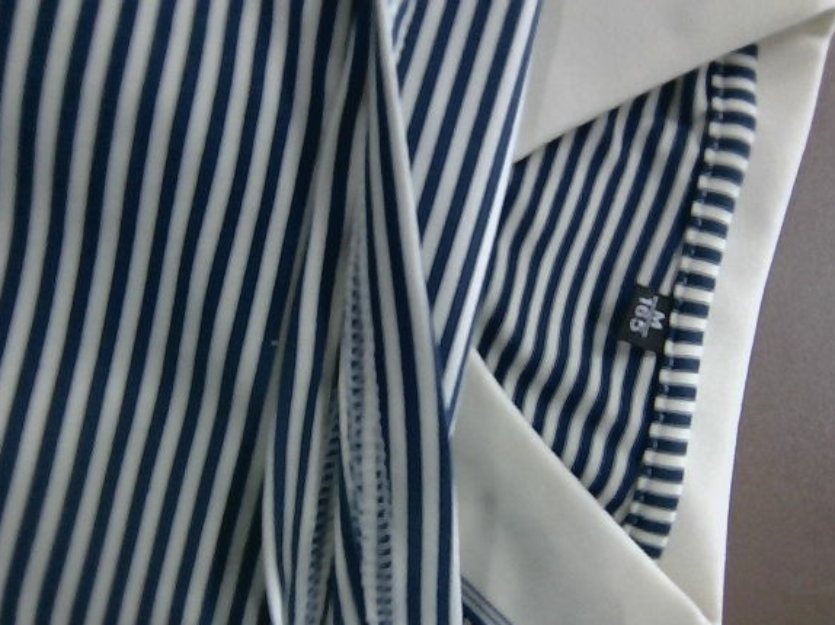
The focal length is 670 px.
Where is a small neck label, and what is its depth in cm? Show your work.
Position in the image: (645, 320)
Opposite edges: (637, 345), (657, 292)
Span in the image = √((657 − 637)² + (345 − 292)²) = 57 px
Real span ≈ 1.3 cm
Distance = focal length × real span / span in the image = 670 × 1.3 / 57 = 15.3 cm
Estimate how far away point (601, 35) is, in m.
0.150
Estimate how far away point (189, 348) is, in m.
0.131
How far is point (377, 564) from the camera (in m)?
0.139
